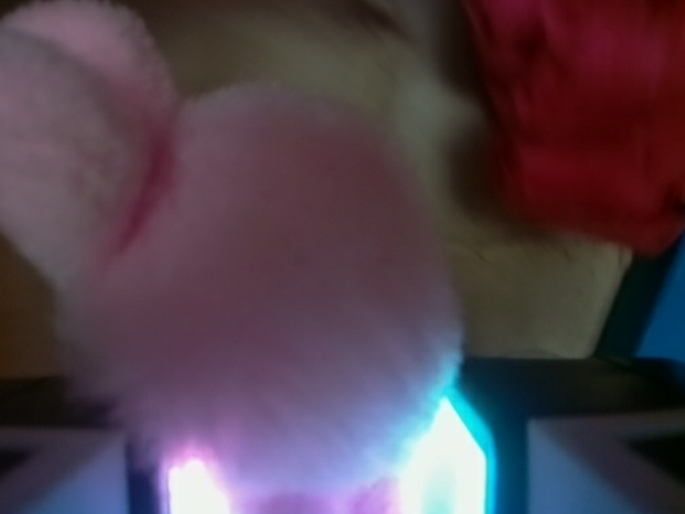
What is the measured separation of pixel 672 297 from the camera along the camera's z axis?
0.299 feet

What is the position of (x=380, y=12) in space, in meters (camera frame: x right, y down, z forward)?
(0.008, -0.047, 0.083)

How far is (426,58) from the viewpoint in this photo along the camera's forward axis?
84mm

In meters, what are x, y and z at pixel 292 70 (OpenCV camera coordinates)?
(-0.010, -0.036, 0.084)

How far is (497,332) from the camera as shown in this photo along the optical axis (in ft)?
0.32

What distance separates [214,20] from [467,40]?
1.94 inches

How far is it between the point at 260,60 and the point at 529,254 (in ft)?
0.22

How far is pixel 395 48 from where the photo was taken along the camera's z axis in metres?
0.08

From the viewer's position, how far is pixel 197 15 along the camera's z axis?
8.2cm

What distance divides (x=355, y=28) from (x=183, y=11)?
0.03m

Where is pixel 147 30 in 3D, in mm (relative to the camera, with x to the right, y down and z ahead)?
(-39, -45, 83)

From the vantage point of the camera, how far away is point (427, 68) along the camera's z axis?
0.09m

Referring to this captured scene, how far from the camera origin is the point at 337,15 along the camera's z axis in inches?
3.26

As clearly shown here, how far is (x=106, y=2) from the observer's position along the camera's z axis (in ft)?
0.27

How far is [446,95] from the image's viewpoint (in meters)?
0.09
